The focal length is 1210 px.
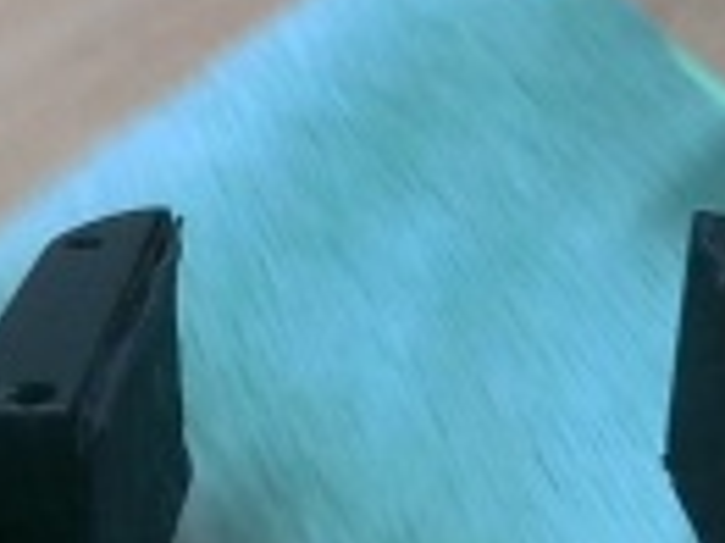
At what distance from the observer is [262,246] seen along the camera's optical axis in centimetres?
16.3

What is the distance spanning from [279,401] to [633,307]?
0.177 feet

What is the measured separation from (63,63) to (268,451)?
98 mm

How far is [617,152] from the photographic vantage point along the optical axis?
0.19 m

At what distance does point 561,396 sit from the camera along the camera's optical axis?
159 millimetres

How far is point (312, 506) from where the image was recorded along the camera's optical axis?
0.468 feet

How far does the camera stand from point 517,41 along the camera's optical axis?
0.19 meters

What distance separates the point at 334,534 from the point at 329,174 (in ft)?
0.18

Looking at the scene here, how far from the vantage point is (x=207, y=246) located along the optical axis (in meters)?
0.16

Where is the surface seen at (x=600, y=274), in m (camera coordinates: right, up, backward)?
(0.034, -0.001, -0.173)

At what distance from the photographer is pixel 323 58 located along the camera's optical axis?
18.2cm

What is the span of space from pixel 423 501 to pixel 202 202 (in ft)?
0.17

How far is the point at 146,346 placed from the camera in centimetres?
8.2

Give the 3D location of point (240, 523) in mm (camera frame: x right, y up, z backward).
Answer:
(-14, -30, -141)

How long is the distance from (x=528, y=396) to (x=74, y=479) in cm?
9.8

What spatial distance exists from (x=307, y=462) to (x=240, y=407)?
11 mm

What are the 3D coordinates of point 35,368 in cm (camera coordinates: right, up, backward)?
(-2.0, -0.6, -7.2)

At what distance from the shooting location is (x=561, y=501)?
14.8 cm
